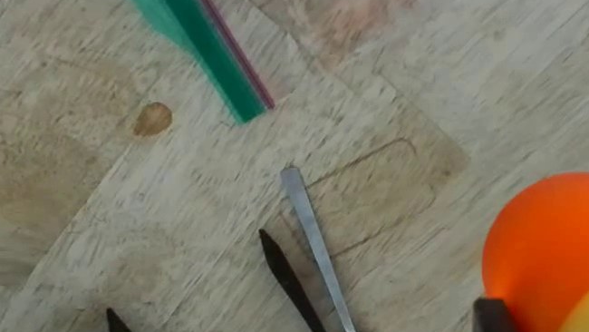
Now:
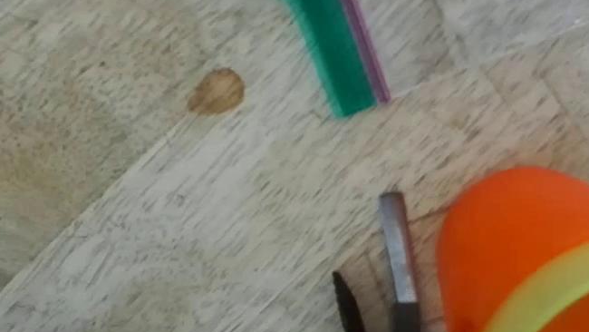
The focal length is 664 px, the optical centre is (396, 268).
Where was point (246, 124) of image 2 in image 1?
[178, 138]
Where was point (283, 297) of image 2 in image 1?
[227, 252]
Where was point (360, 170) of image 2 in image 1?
[263, 156]
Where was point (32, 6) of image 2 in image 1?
[16, 83]
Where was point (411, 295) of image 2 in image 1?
[319, 237]
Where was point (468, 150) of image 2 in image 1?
[338, 131]
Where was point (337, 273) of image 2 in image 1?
[262, 230]
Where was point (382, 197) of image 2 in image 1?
[283, 172]
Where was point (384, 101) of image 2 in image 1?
[271, 107]
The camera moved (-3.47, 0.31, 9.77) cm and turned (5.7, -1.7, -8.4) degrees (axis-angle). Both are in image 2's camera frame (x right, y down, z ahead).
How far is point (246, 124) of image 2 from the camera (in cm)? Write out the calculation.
In image 1: (178, 138)
Lens distortion: small
With the camera's turn undone = (178, 138) rotated by (-5.7, 1.7, 8.4) degrees = (219, 178)
Parallax in y = 178 − 124 = 54 px
Pixels from centre = 178 − 268 = -90 px
Depth = (focal length × move down − pixels from centre × move ahead) / parallax = (664 × 0.31 − (-90) × 9.77) / 54 = (205.84 − (-879.3)) / 54 = 1085.14 / 54 = 20.1 cm
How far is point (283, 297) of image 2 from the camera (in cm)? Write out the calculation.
In image 1: (227, 252)
Lens distortion: small
With the camera's turn undone = (227, 252) rotated by (-5.7, 1.7, 8.4) degrees = (247, 295)
Parallax in x = 247 − 283 = -36 px
Pixels from centre = 247 − 396 = -149 px
Depth = (focal length × move right − pixels from centre × move ahead) / parallax = (664 × (-3.47) − (-149) × 9.77) / (-36) = (-2304.08 − (-1455.73)) / (-36) = -848.35 / (-36) = 23.6 cm
